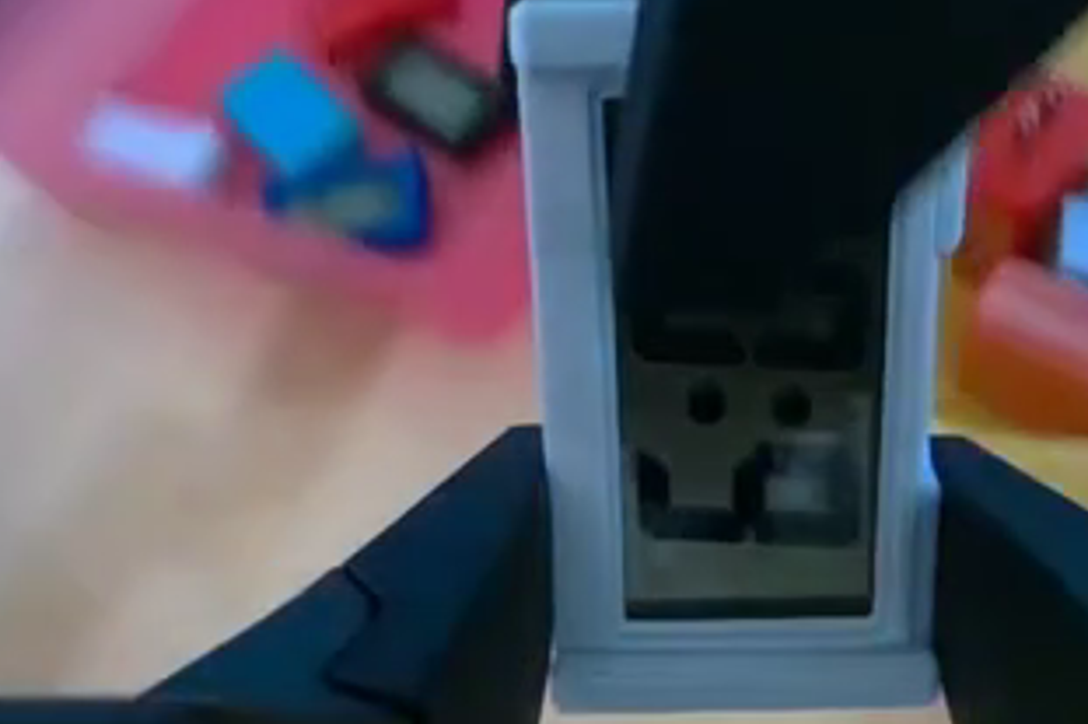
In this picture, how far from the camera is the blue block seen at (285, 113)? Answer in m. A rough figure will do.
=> 0.45 m
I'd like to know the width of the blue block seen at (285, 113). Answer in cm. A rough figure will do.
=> 4 cm
